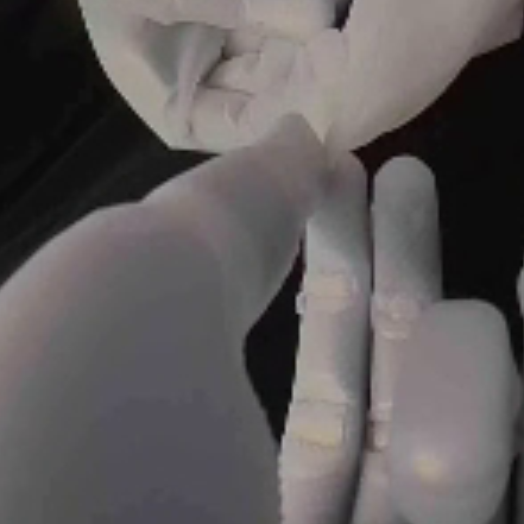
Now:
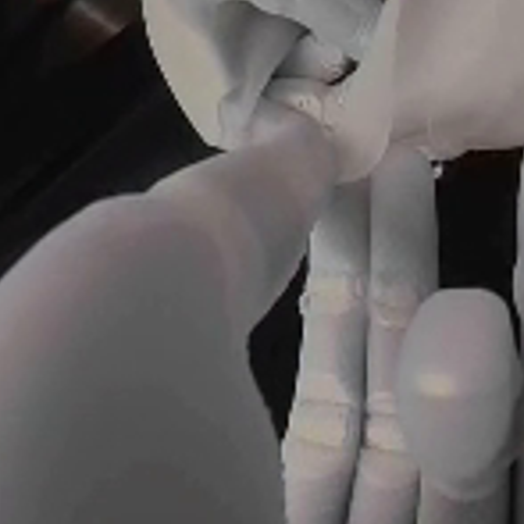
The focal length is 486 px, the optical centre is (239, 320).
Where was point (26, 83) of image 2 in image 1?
[19, 71]
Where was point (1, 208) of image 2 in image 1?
[2, 194]
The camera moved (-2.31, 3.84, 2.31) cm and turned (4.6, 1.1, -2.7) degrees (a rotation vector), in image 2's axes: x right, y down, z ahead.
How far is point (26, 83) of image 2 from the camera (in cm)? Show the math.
Match in image 1: (19, 71)
Lens distortion: too large to triangulate
Depth by eye ≈ 119.7 cm
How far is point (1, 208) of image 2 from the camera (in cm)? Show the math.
Match in image 1: (2, 194)
Lens distortion: too large to triangulate
Depth by eye ≈ 143.1 cm
